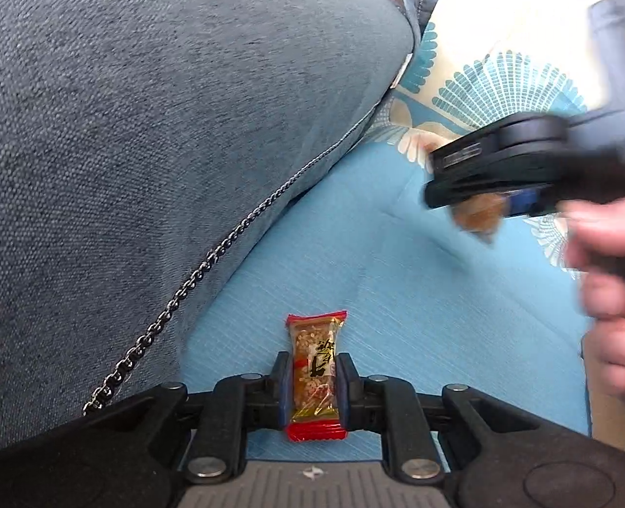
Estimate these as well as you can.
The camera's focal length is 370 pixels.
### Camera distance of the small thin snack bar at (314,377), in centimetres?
I'd estimate 13.8 centimetres.

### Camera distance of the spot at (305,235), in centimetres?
I'd estimate 24.3 centimetres.

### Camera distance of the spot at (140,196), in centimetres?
I'd estimate 8.1 centimetres.

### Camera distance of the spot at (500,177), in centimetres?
I'd estimate 16.6 centimetres.

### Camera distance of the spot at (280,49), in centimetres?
I'd estimate 12.0 centimetres.

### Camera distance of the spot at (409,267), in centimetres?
I'd estimate 25.6 centimetres.

